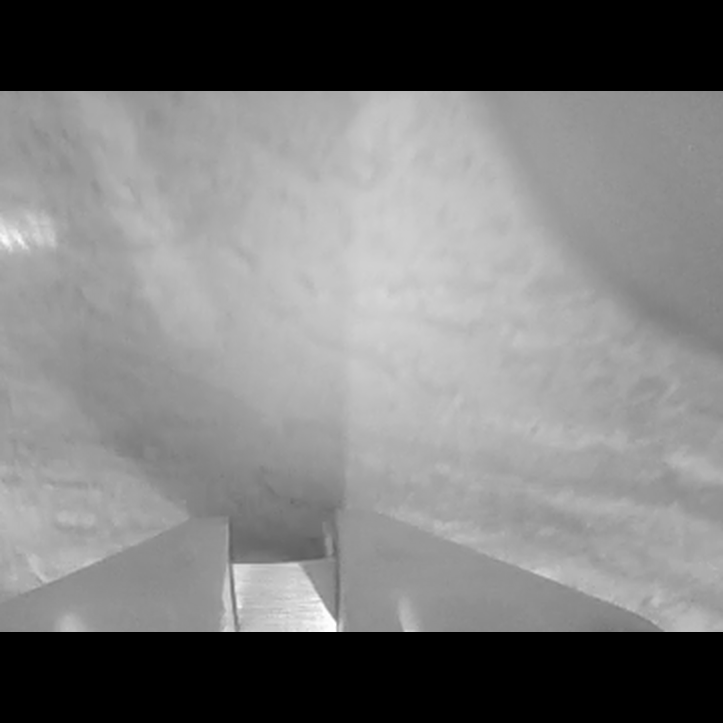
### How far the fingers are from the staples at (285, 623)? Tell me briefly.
My estimate: 13mm.

